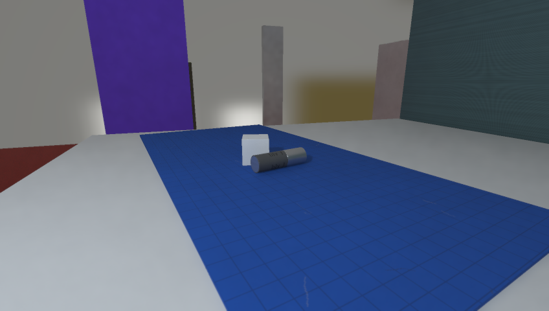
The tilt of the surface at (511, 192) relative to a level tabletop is 0 deg.
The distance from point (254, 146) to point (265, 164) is 0.04 meters.
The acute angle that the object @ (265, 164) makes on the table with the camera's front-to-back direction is 56 deg.
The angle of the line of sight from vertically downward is 75 deg.
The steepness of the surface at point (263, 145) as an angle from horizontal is 90 deg.
